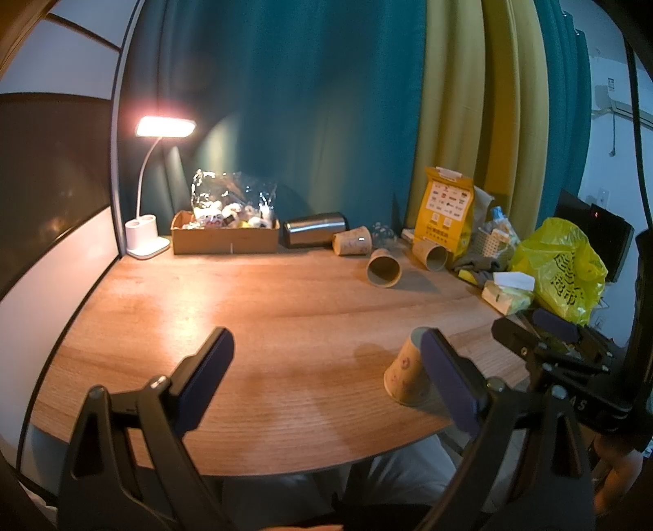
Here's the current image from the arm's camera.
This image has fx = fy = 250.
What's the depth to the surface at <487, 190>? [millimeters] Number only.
751

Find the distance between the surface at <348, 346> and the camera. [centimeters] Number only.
35.5

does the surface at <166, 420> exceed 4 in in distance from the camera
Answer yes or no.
No.

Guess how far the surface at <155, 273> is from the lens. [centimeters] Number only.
43.2

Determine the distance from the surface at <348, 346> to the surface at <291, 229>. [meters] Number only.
0.346

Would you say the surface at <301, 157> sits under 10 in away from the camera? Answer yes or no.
No.

